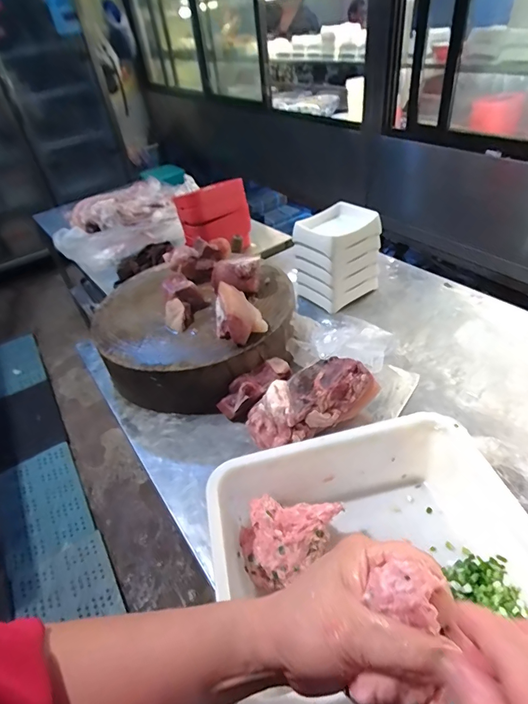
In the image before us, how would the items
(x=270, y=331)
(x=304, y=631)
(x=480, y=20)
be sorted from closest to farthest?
(x=304, y=631) < (x=270, y=331) < (x=480, y=20)

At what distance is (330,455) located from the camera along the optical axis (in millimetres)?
535

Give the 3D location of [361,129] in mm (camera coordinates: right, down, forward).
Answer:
(378, -864, 1564)

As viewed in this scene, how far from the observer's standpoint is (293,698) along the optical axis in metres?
0.332

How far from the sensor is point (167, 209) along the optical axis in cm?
131.3

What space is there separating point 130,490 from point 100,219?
97.1cm

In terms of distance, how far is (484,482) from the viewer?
48.2 centimetres

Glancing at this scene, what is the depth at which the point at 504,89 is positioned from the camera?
1123mm

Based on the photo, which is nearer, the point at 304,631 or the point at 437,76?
the point at 304,631

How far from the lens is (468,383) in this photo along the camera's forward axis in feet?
2.289

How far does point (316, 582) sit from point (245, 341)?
48.9 cm

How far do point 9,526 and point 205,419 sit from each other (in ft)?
3.850

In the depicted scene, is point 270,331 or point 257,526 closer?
point 257,526

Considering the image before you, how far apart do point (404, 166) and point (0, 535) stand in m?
2.038

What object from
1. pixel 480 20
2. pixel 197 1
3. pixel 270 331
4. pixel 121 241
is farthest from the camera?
pixel 197 1

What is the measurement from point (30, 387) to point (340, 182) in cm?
175.6

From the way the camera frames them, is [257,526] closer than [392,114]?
Yes

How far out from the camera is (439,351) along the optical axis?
768 mm

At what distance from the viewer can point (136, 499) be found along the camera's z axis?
1.429 meters

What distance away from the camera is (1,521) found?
1439 mm

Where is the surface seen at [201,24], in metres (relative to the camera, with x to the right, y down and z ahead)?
(-0.311, -1.621, 1.993)

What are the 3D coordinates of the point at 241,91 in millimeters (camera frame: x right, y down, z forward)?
(-131, -1513, 2337)

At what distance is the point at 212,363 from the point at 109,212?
92.1 cm
